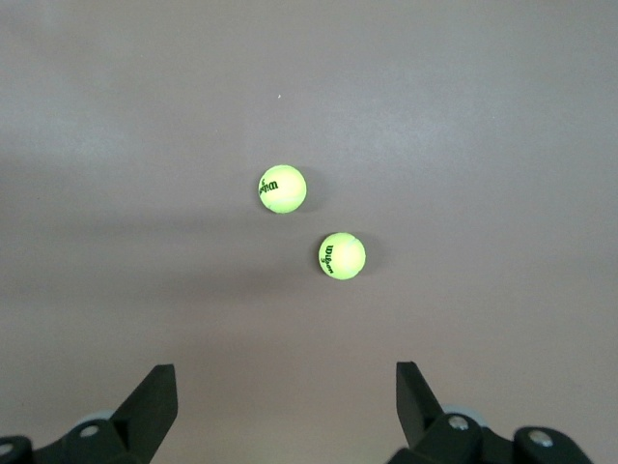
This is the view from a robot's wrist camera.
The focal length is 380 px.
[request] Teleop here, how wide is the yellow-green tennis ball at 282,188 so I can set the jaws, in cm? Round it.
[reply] ~7 cm.
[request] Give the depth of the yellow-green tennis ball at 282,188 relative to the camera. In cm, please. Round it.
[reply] ~51 cm.
